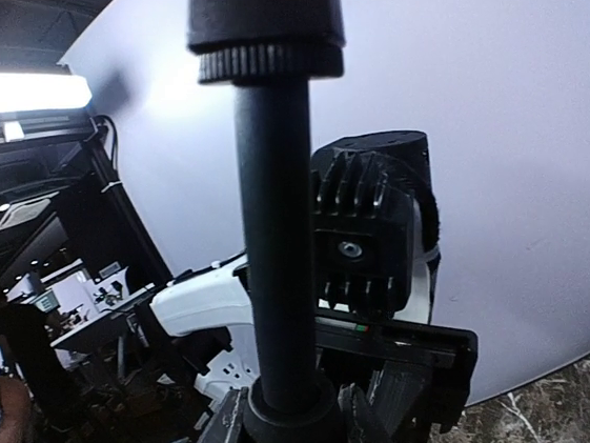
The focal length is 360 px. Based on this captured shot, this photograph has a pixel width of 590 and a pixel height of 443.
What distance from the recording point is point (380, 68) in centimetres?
46.5

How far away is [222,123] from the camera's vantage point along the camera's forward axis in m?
0.54

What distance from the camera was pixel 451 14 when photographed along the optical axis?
0.41 m

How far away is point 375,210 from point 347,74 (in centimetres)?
43.9

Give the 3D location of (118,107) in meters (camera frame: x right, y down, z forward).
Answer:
(-0.324, -0.208, 0.585)

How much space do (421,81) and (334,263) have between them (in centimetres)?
42.9

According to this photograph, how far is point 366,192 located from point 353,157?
0.054 feet

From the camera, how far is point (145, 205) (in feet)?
2.02

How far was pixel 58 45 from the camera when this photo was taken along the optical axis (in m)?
2.06

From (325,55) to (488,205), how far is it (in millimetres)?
500

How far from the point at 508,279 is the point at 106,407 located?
3353mm

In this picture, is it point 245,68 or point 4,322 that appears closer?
point 245,68

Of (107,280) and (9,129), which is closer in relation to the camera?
(9,129)

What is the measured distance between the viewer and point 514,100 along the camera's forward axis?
421 millimetres

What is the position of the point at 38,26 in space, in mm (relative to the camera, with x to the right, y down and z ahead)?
(-1745, -1325, 1772)

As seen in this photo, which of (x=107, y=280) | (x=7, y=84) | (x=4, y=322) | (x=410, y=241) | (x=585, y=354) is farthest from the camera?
(x=4, y=322)

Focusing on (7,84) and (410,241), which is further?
(7,84)

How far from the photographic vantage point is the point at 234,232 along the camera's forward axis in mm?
583

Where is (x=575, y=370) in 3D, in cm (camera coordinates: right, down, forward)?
(44.4, 23.6, 41.6)

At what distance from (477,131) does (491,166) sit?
2.13 inches

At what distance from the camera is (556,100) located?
1.317 ft

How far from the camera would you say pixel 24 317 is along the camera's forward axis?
6.986 feet

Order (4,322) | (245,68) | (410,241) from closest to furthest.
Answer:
1. (245,68)
2. (410,241)
3. (4,322)
